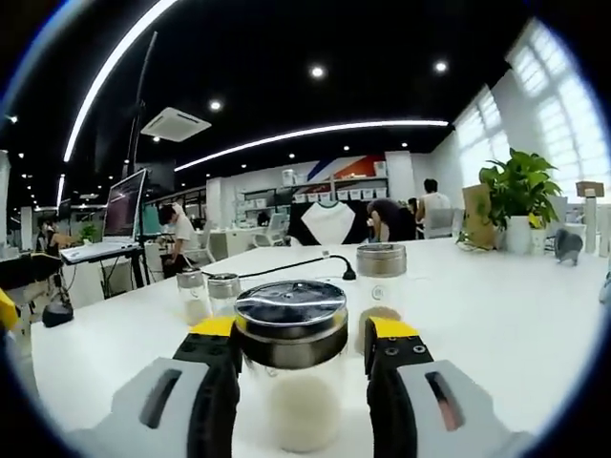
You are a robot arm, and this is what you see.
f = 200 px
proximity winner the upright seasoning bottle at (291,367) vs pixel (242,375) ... the upright seasoning bottle at (291,367)
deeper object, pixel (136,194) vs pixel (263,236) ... pixel (263,236)
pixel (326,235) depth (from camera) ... 116 cm
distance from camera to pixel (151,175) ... 146 cm
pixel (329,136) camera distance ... 442 cm
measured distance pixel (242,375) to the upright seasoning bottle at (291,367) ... 14 cm
